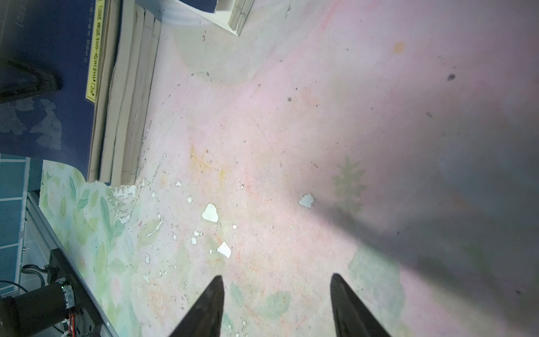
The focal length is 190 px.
(1) From the tips of the fingers, how far is it to the yellow title label in inches? Digits only.
Solution: 9.8
